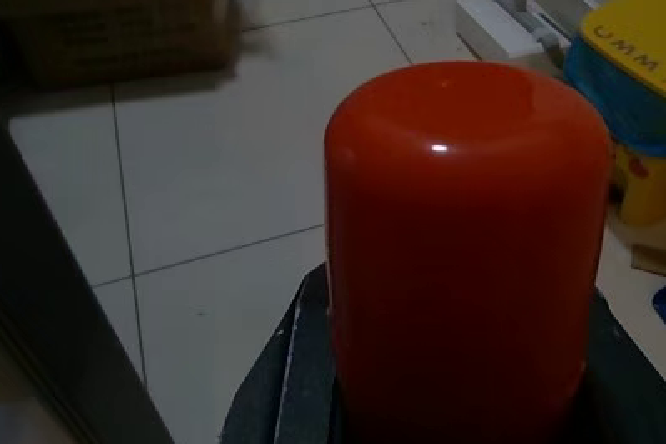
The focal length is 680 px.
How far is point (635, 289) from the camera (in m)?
0.931
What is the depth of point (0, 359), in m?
0.406
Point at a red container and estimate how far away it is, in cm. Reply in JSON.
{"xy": [469, 166], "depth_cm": 5.8}
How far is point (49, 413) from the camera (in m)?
0.468
